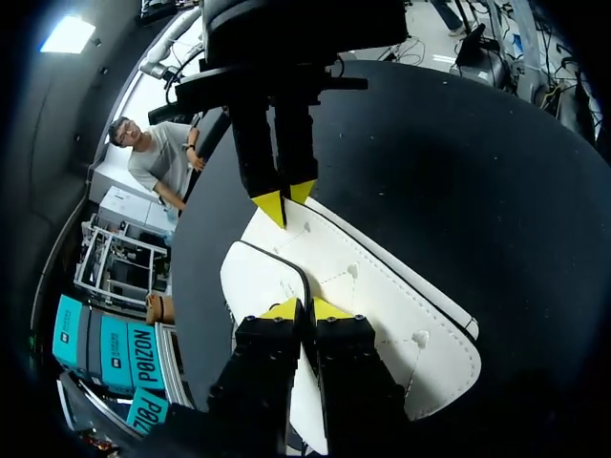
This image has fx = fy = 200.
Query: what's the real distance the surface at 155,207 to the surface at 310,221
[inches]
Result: 196.5 inches.
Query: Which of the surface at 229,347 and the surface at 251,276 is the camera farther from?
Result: The surface at 229,347.
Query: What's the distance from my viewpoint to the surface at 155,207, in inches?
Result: 146.1 inches.
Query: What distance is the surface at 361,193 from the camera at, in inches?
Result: 6.6 inches.
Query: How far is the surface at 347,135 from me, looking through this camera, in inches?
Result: 7.8 inches.
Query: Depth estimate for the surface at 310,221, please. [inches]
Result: 5.4 inches.
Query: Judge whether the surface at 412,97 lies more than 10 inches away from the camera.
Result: No.
